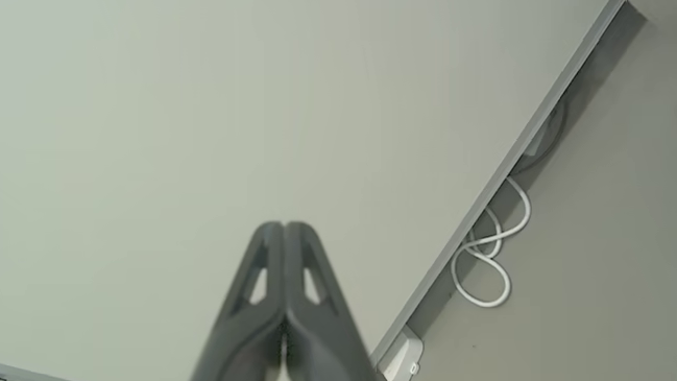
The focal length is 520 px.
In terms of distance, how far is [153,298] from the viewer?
788mm

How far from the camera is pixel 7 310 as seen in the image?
0.76 m

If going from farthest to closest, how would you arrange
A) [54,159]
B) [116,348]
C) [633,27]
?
[116,348], [633,27], [54,159]

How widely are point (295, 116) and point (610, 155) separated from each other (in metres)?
0.42

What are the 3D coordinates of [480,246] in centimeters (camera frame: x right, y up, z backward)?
(23.5, -9.5, -87.6)

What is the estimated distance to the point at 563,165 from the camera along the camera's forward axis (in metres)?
0.77

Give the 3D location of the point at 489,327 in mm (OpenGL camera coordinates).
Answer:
(229, -209, -793)

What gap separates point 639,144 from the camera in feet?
2.18

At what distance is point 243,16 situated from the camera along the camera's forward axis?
61.5 centimetres

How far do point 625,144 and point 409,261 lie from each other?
0.34 metres

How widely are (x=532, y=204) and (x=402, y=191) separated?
0.20 meters

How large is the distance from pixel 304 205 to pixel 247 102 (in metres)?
0.17

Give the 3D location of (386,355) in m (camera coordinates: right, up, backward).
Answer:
(0.087, -0.308, -0.950)

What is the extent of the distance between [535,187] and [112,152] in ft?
2.05

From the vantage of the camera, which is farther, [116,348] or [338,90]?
[116,348]

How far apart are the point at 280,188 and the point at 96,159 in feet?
0.84

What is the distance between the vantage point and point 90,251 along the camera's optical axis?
28.81 inches

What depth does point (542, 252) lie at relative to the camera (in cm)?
75.0

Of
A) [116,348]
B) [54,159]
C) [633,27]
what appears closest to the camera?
[54,159]

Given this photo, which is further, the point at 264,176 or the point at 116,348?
the point at 116,348

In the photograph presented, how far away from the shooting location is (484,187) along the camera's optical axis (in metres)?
0.79

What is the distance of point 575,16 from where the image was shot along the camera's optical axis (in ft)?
2.25

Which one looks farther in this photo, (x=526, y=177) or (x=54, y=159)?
(x=526, y=177)
